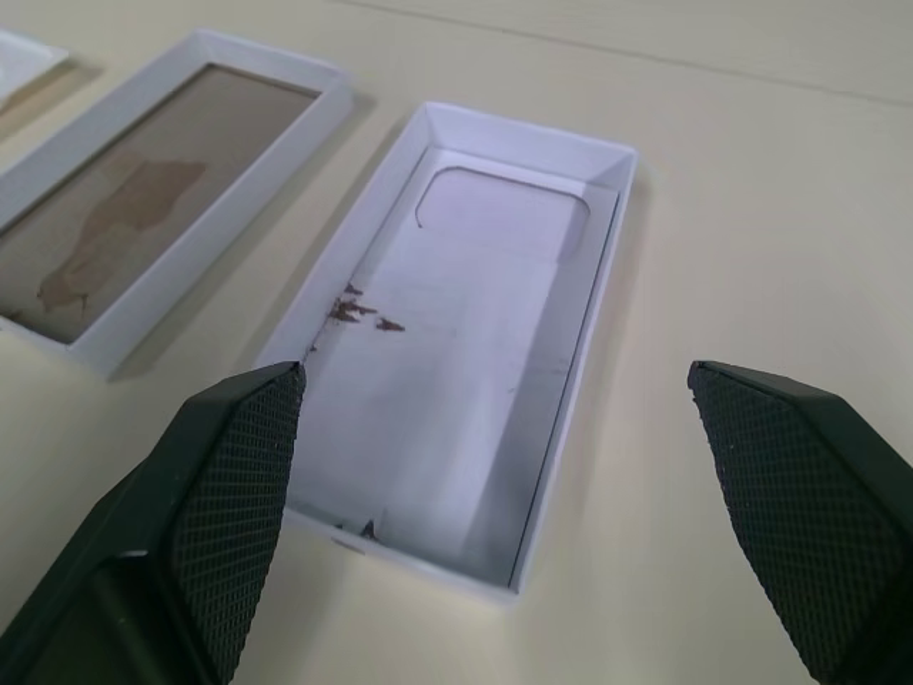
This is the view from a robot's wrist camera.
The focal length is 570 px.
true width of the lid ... 101 millimetres
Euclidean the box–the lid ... 133 millimetres
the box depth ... 227 millimetres
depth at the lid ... 201 millimetres
